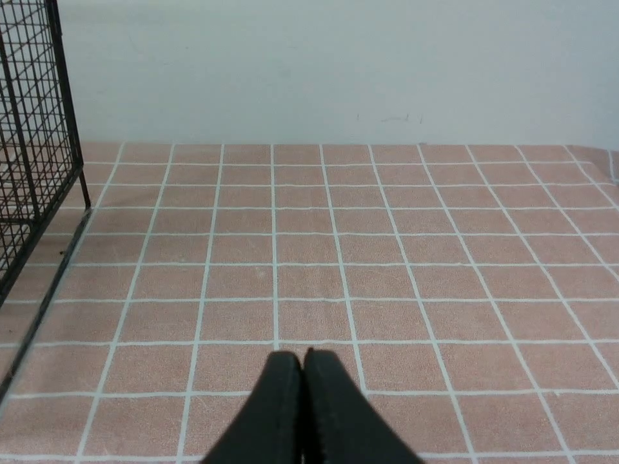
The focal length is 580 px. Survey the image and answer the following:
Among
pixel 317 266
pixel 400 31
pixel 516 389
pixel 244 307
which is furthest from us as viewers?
pixel 400 31

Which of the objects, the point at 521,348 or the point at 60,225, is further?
the point at 60,225

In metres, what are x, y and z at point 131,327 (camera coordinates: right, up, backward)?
(-0.117, -0.062, -0.377)

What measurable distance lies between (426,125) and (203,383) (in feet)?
1.26

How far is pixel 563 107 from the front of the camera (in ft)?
2.02

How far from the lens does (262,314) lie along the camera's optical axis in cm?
39.6

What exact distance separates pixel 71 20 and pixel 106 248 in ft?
0.76

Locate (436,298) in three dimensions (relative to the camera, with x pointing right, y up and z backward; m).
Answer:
(0.091, -0.048, -0.423)

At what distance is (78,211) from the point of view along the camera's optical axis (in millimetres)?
484

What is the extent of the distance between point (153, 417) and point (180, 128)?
0.35 meters

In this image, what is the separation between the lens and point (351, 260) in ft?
1.49

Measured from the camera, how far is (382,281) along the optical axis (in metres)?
0.43

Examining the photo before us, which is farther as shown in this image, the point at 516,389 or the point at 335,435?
the point at 516,389

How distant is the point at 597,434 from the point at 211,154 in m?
0.41

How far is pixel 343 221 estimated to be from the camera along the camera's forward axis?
49.8 centimetres

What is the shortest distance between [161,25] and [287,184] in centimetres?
18.6

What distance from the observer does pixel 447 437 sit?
0.32 metres

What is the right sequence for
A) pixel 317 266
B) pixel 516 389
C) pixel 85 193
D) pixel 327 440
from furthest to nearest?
pixel 85 193
pixel 317 266
pixel 516 389
pixel 327 440

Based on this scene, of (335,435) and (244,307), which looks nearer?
(335,435)

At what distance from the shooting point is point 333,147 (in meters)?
0.61

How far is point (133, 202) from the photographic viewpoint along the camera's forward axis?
0.50m

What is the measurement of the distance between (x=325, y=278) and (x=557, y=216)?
232mm

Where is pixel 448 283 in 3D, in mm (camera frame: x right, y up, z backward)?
(103, -38, -439)
